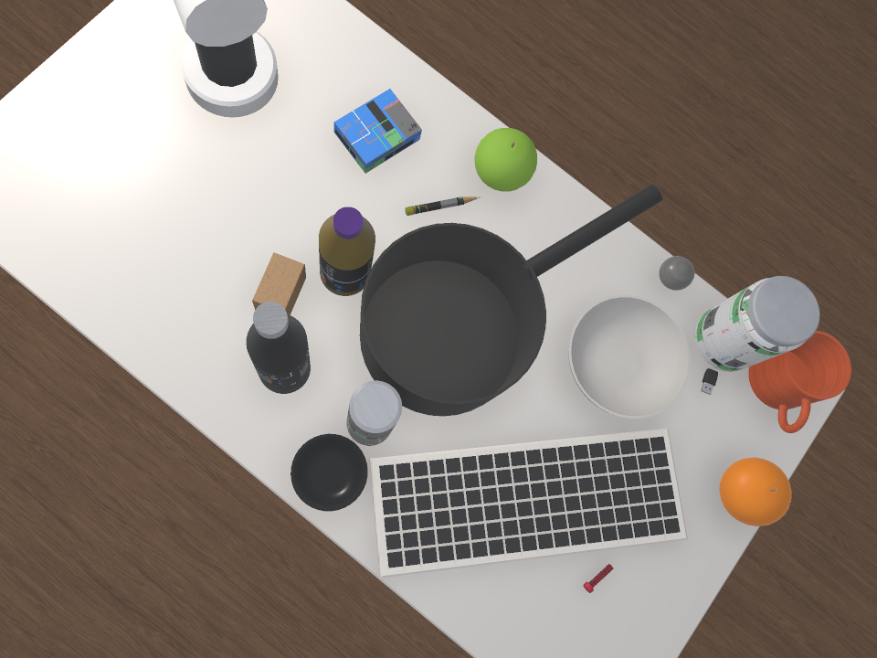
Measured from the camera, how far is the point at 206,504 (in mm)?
1745

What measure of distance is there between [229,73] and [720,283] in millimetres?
1464

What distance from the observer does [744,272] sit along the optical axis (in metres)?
2.05

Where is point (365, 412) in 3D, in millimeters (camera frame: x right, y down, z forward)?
(-72, 83, 798)

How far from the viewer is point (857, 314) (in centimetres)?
206.3

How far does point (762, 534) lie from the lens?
74.45 inches

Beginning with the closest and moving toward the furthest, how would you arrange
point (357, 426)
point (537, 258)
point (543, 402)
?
1. point (357, 426)
2. point (537, 258)
3. point (543, 402)

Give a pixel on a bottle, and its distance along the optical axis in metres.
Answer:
(345, 251), 0.836 metres

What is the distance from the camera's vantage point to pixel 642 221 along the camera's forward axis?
80.58 inches

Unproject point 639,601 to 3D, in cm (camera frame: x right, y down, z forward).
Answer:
(23.1, 31.3, 92.1)

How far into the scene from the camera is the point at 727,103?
216.5cm

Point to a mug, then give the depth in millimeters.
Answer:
(809,370), 1008 millimeters

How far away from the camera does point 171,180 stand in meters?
0.97

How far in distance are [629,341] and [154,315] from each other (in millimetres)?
568

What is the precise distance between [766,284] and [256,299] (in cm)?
56.1

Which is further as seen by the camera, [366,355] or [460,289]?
[460,289]

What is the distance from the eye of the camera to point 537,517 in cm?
91.2

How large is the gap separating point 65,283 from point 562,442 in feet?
1.98

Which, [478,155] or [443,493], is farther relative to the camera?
[478,155]
